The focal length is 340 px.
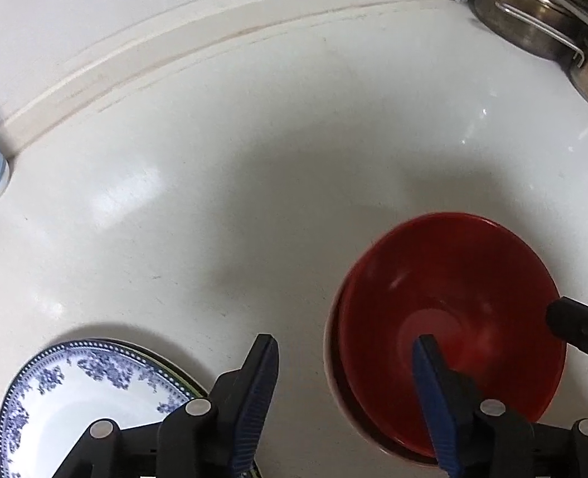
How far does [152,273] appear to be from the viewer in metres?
0.24

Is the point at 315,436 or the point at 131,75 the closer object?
the point at 315,436

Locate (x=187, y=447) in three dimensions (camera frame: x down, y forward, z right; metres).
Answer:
(0.044, 0.062, -0.025)

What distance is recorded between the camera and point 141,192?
26.9 centimetres

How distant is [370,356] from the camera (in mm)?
164

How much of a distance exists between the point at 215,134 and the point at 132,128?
94 mm

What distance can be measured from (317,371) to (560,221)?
10.33 inches

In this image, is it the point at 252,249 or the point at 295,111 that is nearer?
the point at 252,249

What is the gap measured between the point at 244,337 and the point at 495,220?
0.22m

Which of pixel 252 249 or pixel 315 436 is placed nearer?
pixel 315 436

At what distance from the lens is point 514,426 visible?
0.190 ft

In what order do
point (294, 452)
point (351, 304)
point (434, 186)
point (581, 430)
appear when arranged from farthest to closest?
point (434, 186) > point (294, 452) > point (351, 304) > point (581, 430)

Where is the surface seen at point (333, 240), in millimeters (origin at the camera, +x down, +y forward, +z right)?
(1, 246, 28)

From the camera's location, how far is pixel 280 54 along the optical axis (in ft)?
1.15

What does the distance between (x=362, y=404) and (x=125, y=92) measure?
38.1 cm

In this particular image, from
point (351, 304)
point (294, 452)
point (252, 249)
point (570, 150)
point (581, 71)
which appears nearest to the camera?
point (351, 304)

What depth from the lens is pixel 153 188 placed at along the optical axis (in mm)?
270

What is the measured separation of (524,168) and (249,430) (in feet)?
1.10

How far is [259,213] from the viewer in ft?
0.84

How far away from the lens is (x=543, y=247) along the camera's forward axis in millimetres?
240

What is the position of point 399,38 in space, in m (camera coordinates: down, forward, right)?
(-0.263, 0.373, 0.127)

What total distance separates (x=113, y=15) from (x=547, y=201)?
1.595 ft

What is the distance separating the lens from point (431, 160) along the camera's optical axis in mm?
279
